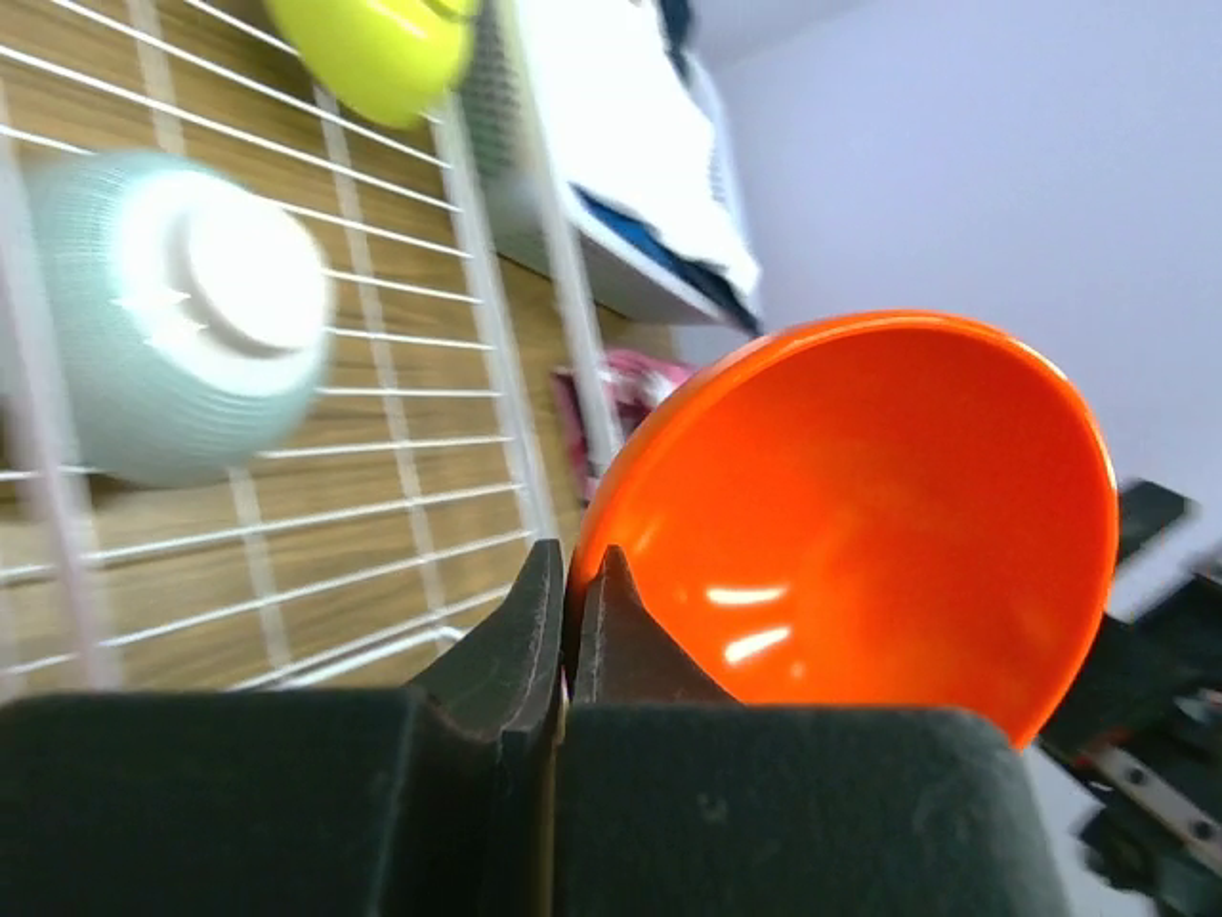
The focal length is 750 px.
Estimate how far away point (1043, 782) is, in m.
0.670
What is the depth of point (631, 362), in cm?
57.4
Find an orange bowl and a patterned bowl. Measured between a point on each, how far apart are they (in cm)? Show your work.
Orange bowl: pixel (867, 514), depth ≈ 17.4 cm
Patterned bowl: pixel (188, 291), depth ≈ 20.6 cm
Offset across the image ≈ 18.7 cm
Depth offset = 20.6 - 17.4 = 3.2 cm
Straight-line distance = √(offset across the image² + depth offset²) = √(18.7² + 3.2²) = 19.0 cm
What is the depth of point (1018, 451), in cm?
15.2
